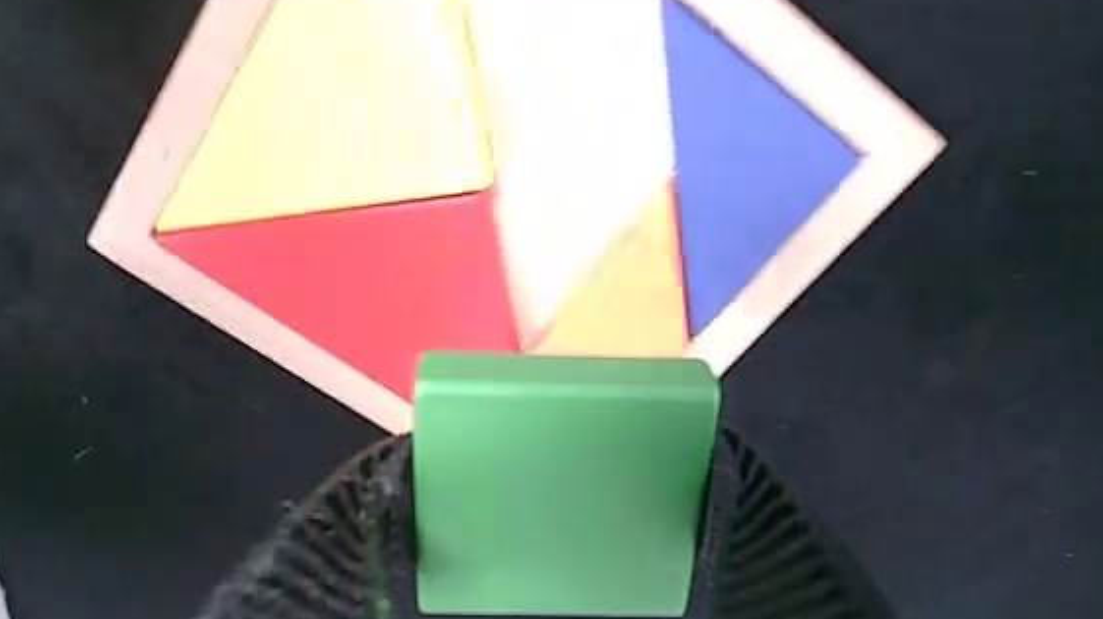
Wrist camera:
- Which direction should the thick green square be pushed, away from the camera or toward the camera, so it ends up the same distance from the lens as the red triangle @ 343,272?
Options: away from the camera | toward the camera
- away from the camera
- If objects in the photo were listed from top to bottom, which of the blue triangle @ 736,152 or the red triangle @ 343,272 would come later?
Options: the red triangle | the blue triangle
- the red triangle
- To put a marker next to the thick green square on the side nearest the blue triangle @ 736,152, should it go on the left or right of the thick green square in the photo?
Options: right | left
- right
- Which would a tape measure from the camera show a bigger reading for, the thick green square or the red triangle @ 343,272?
Options: the thick green square | the red triangle
- the red triangle
- To carry something from the thick green square over to the red triangle @ 343,272, which direction in the camera image does the arm travel, left or right?
Options: right | left
- left
- Which side should I shove the blue triangle @ 736,152 from, right or left, so it slides out of the frame across the closer side edge?
Options: right | left
- left
